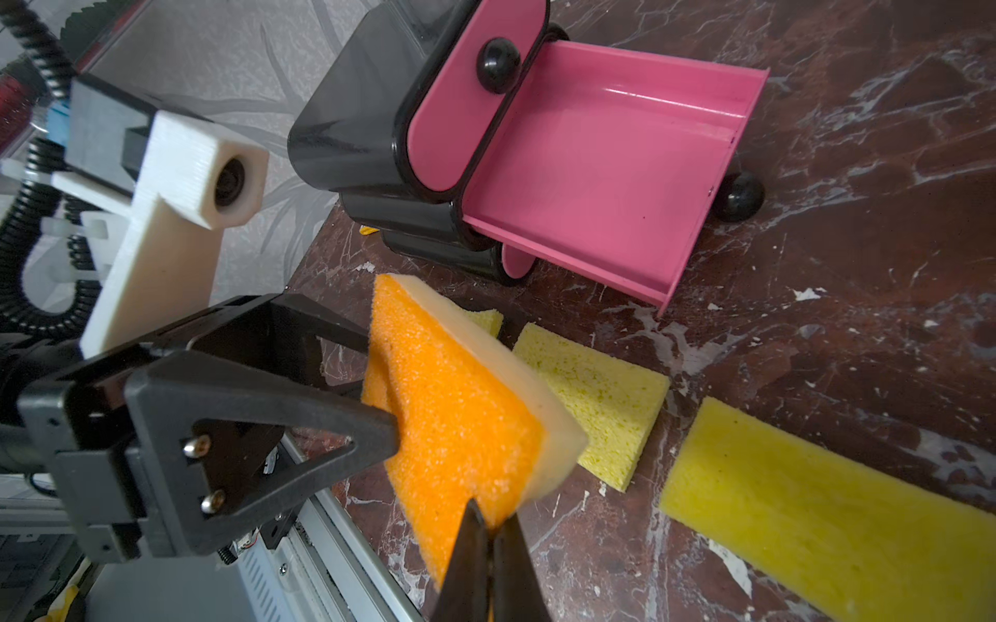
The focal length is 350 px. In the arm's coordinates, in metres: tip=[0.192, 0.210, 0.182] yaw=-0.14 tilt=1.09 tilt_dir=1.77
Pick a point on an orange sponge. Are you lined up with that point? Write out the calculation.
Orange sponge: at (457, 419)
Spot straight below the gripper: (636, 526)
Error right in the image ≈ -0.003 m
Error up in the image ≈ 0.021 m
Image right, in the arm's axes = (cos(yaw), sin(yaw)) = (cos(-0.14), sin(-0.14)) = (0.990, -0.140)
Image up, in the arm's axes = (-sin(yaw), cos(yaw)) = (0.140, 0.990)
Move = error right * image right + error up * image up = -0.003 * (0.990, -0.140) + 0.021 * (0.140, 0.990) = (0.000, 0.021) m
Goal = tip + move = (0.192, 0.210) + (0.000, 0.021) = (0.192, 0.231) m
Distance to move = sqrt(0.000^2 + 0.021^2) = 0.021 m
Lined up (within 0.02 m)? 0.021 >= 0.02, so no
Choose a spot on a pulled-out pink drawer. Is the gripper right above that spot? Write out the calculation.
Pulled-out pink drawer: at (592, 161)
Spot straight below the gripper: (636, 526)
Error right in the image ≈ 0.026 m (measured in the arm's xy plane; from this camera angle, the point appears left of the landing spot)
Error up in the image ≈ 0.245 m
Image right, in the arm's axes = (cos(yaw), sin(yaw)) = (cos(-0.14), sin(-0.14)) = (0.990, -0.140)
Image up, in the arm's axes = (-sin(yaw), cos(yaw)) = (0.140, 0.990)
Move = error right * image right + error up * image up = 0.026 * (0.990, -0.140) + 0.245 * (0.140, 0.990) = (0.060, 0.239) m
Goal = tip + move = (0.192, 0.210) + (0.060, 0.239) = (0.252, 0.449) m
Distance to move = sqrt(0.060^2 + 0.239^2) = 0.246 m
Lined up (within 0.02 m)? 0.246 >= 0.02, so no
